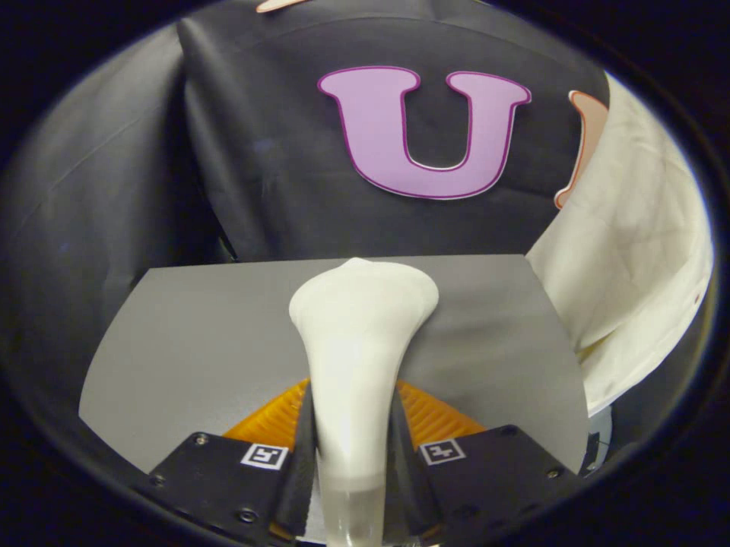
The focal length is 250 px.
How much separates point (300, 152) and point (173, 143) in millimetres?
251

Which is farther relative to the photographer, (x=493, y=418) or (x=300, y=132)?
(x=300, y=132)

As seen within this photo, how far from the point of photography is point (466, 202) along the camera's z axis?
0.469m

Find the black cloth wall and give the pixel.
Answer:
(289, 167)

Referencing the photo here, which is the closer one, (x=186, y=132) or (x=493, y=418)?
(x=493, y=418)

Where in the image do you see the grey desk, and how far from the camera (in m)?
[198,342], 0.200 m

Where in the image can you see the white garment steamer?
[357, 342]

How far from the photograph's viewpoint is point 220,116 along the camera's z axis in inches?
11.54

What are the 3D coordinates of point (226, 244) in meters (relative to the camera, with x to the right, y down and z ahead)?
(-0.319, -0.081, 0.510)

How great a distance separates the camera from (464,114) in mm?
311

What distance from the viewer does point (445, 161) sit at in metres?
0.400

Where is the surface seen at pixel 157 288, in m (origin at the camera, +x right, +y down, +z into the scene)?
(-0.303, 0.021, 0.272)

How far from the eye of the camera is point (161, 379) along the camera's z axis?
0.164 meters

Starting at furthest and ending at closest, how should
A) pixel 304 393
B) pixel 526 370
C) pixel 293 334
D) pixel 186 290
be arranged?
pixel 186 290 > pixel 293 334 > pixel 526 370 > pixel 304 393

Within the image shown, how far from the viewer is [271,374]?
0.570ft

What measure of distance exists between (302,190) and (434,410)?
0.477 meters

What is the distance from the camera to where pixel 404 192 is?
46.8cm

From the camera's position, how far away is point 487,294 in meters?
0.214

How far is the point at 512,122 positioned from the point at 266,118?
16.97 inches

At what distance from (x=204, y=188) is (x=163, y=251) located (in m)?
0.163
